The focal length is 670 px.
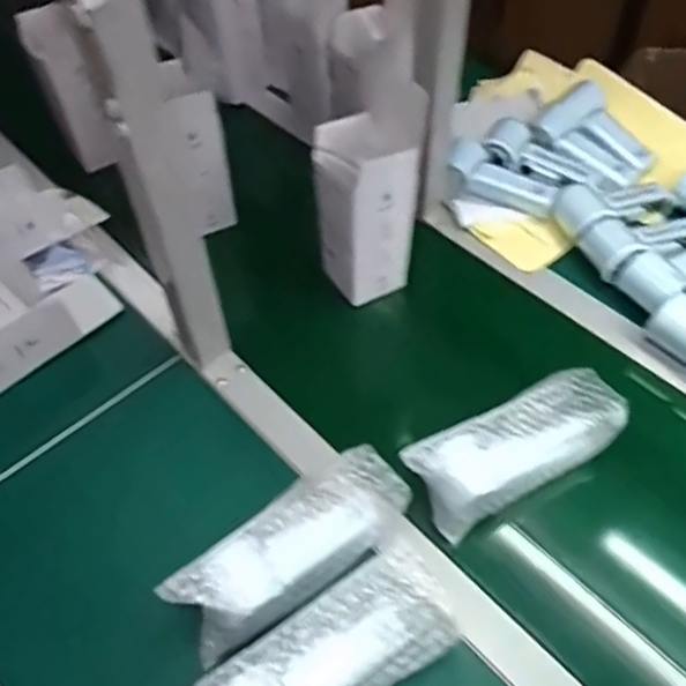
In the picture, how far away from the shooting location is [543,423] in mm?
608

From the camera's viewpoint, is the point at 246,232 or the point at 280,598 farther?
the point at 246,232

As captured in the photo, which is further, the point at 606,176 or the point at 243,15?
the point at 243,15

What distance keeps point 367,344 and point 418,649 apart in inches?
22.10

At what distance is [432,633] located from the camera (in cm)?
50.6

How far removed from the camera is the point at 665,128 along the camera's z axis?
872 millimetres

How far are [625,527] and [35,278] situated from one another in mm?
752

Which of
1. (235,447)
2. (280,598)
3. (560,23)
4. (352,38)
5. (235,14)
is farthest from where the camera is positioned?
(560,23)

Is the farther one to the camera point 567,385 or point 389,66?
point 389,66

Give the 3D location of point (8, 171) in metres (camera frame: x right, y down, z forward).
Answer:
(-0.407, -0.209, 0.815)

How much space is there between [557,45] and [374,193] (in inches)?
72.22

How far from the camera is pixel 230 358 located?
27.93 inches

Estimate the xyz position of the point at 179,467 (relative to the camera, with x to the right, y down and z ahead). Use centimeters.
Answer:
(-17.0, 12.9, 69.6)

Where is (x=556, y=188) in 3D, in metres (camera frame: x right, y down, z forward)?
(0.257, -0.186, 0.806)

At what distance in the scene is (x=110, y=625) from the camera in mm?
645

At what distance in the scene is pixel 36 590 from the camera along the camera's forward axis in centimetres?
63.7

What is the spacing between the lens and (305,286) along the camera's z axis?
3.266 feet

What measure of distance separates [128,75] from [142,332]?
10.52 inches

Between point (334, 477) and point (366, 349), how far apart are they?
0.455m

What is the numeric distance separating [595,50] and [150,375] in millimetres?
1980

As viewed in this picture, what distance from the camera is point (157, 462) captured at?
0.692m

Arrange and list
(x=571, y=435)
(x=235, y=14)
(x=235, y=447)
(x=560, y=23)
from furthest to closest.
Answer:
(x=560, y=23)
(x=235, y=14)
(x=235, y=447)
(x=571, y=435)

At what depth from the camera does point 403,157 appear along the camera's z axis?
63.9 cm
